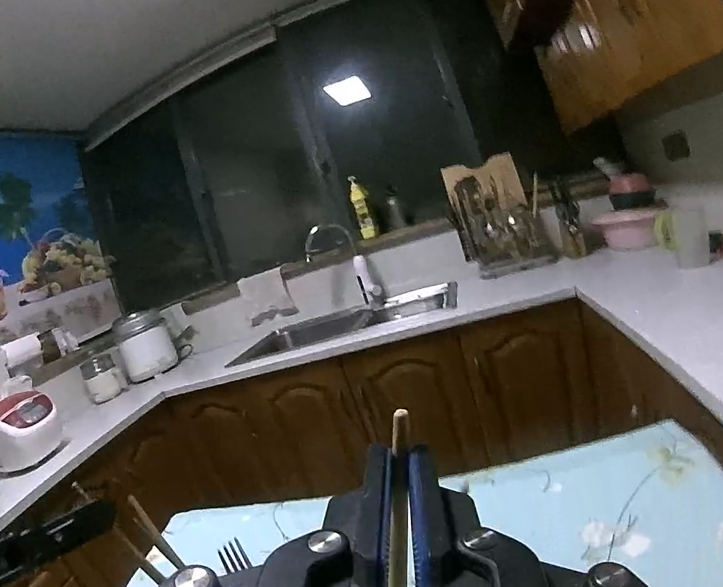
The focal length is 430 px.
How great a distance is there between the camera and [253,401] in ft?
4.463

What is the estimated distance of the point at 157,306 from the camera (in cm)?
219.7

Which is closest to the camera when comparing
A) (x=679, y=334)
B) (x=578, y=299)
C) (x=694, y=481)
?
(x=694, y=481)

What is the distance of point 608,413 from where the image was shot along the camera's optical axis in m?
0.963

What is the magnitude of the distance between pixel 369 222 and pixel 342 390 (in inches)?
28.62

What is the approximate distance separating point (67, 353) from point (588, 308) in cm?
201.4

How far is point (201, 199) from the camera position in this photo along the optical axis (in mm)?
2074

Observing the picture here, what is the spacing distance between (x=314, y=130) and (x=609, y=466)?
1.826m

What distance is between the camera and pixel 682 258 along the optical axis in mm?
875

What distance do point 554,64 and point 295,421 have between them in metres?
1.590

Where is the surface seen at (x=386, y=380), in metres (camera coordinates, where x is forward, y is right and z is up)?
(1.250, 0.073, -0.254)

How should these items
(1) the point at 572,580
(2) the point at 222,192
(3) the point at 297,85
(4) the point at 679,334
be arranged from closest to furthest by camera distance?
(1) the point at 572,580
(4) the point at 679,334
(3) the point at 297,85
(2) the point at 222,192

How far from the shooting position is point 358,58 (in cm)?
179.3

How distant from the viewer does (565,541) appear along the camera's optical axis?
33.6 cm

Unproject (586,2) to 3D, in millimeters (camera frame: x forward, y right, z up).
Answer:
(872, 589, 835)

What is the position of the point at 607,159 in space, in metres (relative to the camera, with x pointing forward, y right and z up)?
(1.546, 1.011, 0.598)

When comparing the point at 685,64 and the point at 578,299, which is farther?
the point at 578,299

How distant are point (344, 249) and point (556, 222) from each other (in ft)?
2.772

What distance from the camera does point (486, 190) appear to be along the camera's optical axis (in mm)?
1436

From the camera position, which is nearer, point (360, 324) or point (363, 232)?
point (360, 324)

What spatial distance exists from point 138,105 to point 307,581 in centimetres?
256.0

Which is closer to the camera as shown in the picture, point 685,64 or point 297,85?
point 685,64

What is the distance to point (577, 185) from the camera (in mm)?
1517
